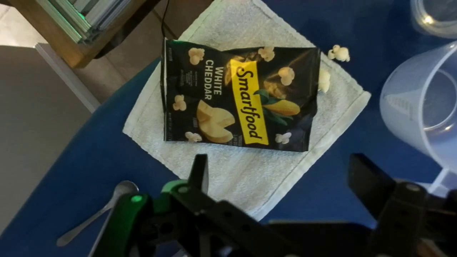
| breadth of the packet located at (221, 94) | 11.5 centimetres |
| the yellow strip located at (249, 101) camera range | 29.0 centimetres |
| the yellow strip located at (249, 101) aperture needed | 2.8 centimetres |
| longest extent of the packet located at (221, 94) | 18.3 centimetres |
